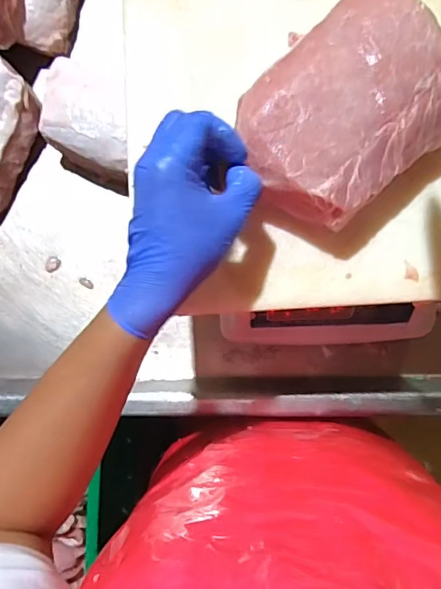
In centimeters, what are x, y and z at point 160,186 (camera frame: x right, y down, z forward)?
(-4.0, -6.7, 32.0)

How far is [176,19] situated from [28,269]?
32.8 cm

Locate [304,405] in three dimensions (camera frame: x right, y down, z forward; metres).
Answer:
(0.094, 0.129, 0.541)

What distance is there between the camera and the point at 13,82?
56.2 cm

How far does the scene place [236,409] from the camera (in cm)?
55.5

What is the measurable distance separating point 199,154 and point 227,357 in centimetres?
30.8

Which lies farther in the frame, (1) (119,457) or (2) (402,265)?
(1) (119,457)

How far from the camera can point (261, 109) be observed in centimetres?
36.9

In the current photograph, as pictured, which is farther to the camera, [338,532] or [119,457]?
[119,457]

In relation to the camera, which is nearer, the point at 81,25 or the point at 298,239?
the point at 298,239

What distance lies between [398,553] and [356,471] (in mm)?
110

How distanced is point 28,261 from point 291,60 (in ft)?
1.26

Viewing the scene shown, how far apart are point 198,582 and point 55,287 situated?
0.44m

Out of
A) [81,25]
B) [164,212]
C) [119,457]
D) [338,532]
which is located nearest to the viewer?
[338,532]

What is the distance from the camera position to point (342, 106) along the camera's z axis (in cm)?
36.6

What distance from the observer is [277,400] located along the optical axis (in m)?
0.54

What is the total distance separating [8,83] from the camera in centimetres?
56.0

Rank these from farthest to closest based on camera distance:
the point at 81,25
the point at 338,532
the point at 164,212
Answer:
the point at 81,25
the point at 164,212
the point at 338,532

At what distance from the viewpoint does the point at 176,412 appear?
543 millimetres

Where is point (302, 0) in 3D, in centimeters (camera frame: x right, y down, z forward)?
(6.7, -24.1, 43.4)

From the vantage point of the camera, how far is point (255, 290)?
40.3cm

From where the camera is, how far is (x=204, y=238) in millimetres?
326

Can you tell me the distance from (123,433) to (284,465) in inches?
20.20
